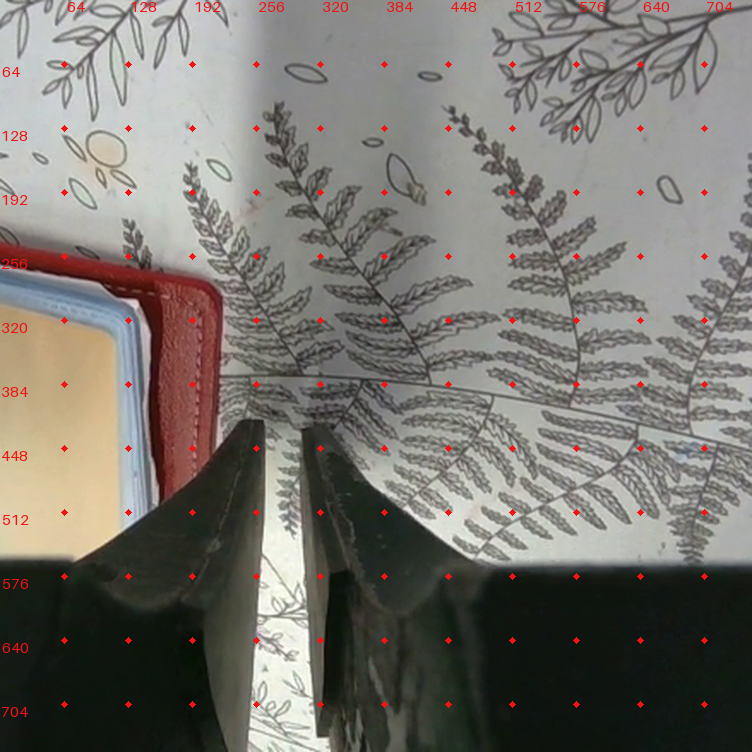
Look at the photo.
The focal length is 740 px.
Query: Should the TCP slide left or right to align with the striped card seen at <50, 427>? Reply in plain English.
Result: Looks like left.
